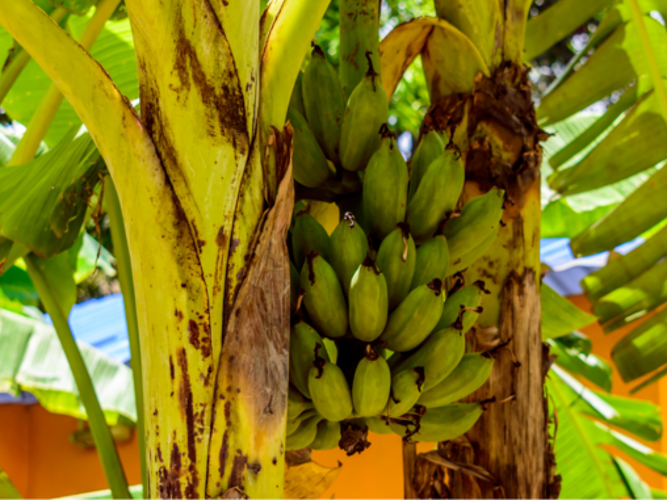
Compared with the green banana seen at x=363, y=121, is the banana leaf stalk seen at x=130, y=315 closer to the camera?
no
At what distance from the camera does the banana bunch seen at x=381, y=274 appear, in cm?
90.1cm
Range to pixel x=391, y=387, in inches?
36.0in
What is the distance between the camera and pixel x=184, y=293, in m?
0.816m
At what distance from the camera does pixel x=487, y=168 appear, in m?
1.132m
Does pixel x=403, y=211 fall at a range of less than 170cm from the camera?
yes
